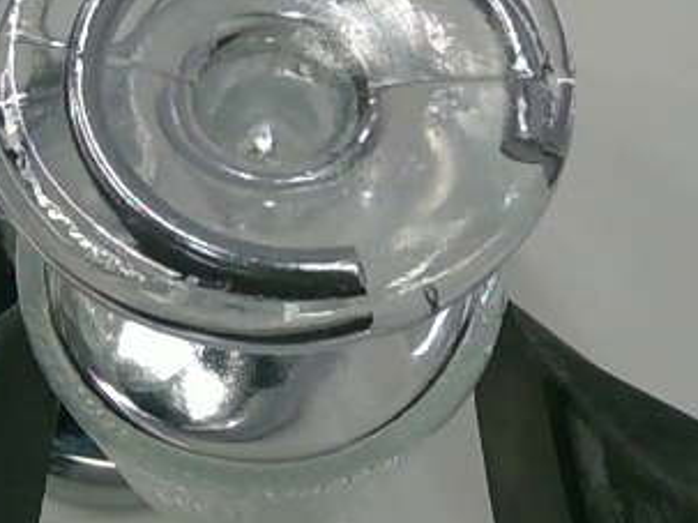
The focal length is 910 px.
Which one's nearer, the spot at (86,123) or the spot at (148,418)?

spot at (86,123)

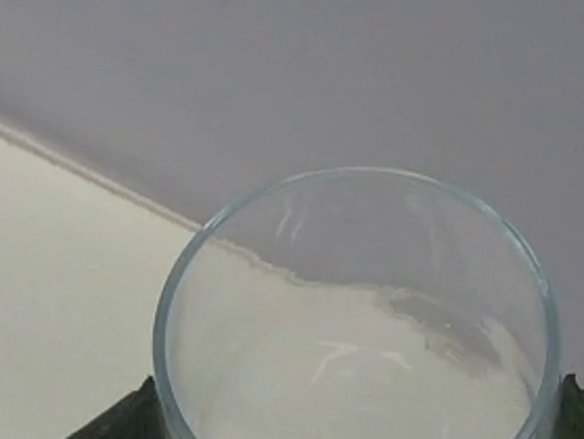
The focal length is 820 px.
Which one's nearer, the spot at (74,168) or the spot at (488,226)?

spot at (488,226)

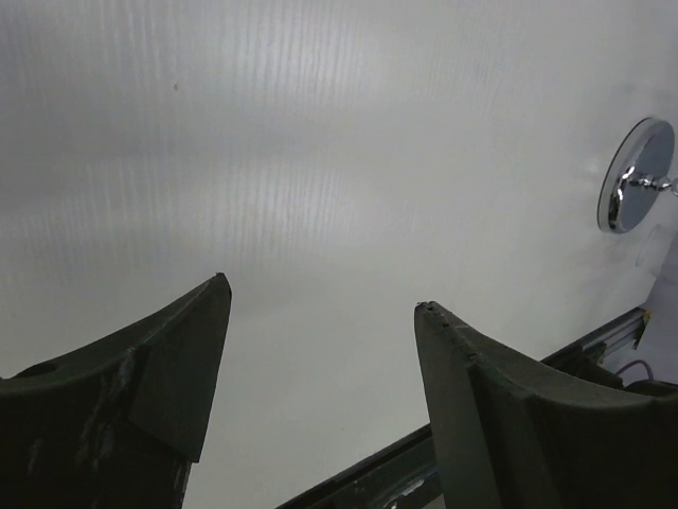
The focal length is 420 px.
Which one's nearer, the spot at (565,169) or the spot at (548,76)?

spot at (548,76)

